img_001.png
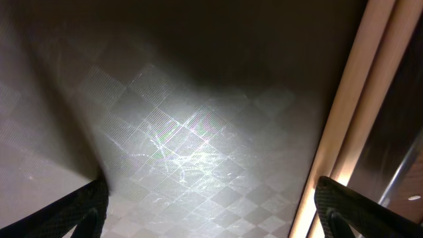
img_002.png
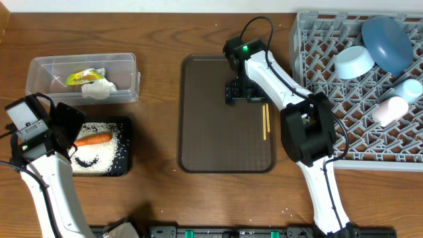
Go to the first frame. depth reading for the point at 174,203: 10.8 centimetres
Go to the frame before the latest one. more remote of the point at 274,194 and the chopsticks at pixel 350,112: the point at 274,194
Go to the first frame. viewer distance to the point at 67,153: 8.7 centimetres
